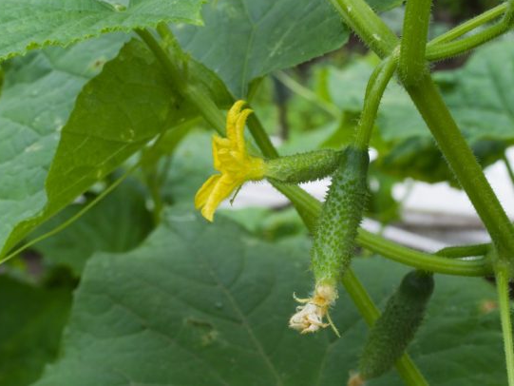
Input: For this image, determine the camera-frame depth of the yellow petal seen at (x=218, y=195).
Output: The depth is 0.437 meters.
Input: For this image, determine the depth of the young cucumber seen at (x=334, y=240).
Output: The depth is 0.444 meters.
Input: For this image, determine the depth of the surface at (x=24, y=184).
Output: The depth is 0.601 meters.
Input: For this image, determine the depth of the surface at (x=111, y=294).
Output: The depth is 0.644 meters.
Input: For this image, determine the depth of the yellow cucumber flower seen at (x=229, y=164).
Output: The depth is 0.441 meters.
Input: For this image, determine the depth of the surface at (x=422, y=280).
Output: The depth is 0.505 meters.
